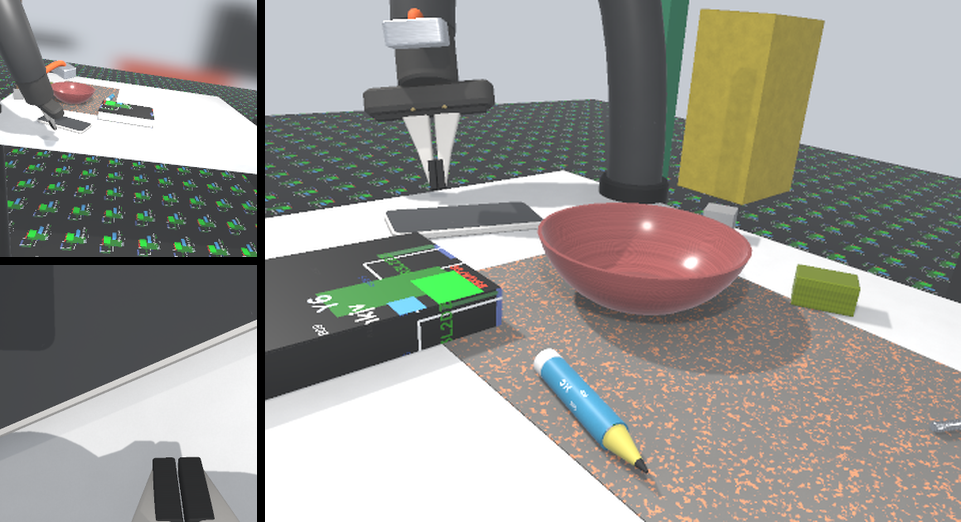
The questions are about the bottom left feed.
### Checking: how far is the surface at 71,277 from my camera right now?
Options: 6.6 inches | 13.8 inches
6.6 inches

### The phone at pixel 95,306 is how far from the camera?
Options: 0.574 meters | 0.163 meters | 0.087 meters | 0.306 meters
0.163 meters

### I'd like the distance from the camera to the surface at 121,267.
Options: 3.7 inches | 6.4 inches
6.4 inches

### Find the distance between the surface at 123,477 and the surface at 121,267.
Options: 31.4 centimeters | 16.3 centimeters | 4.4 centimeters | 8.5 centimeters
8.5 centimeters

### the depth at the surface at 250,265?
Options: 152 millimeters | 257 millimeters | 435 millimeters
152 millimeters

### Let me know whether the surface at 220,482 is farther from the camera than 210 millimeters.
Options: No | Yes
No

